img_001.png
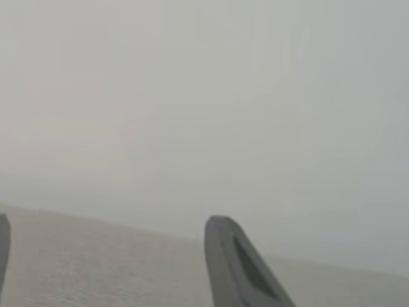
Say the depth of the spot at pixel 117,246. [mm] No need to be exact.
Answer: 374
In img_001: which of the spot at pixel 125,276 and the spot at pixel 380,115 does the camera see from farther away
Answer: spot at pixel 380,115
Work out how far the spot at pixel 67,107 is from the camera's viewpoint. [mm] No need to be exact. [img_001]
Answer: 512
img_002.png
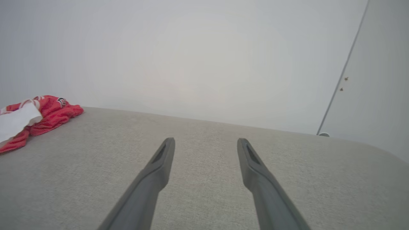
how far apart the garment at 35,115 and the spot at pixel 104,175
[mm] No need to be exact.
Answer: 252
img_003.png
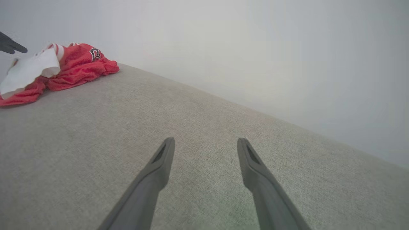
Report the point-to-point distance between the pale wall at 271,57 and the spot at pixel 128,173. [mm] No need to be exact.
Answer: 371
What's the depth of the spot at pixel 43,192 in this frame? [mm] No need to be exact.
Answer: 145
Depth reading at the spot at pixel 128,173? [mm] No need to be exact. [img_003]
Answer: 165
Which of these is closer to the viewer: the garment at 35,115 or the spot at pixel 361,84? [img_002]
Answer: garment at 35,115
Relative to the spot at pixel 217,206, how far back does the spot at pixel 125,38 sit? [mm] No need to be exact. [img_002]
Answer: 330
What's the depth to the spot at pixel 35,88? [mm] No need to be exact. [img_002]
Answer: 706
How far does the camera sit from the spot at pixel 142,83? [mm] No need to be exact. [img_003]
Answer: 346
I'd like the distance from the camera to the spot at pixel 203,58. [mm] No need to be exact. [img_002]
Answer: 531
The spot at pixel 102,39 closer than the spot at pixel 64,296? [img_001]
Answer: no
